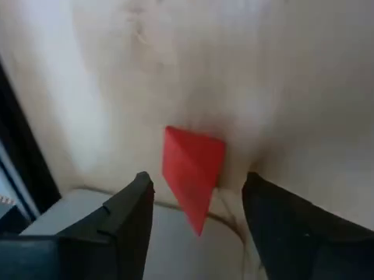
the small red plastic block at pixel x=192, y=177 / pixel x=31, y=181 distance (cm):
11.8
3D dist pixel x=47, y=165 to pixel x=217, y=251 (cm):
11.6
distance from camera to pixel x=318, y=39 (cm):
7.6
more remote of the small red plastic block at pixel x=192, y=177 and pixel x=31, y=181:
pixel x=31, y=181
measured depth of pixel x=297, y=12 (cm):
7.4
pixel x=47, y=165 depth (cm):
15.7
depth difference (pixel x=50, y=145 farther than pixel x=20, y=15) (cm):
4.5
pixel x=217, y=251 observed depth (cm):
12.2
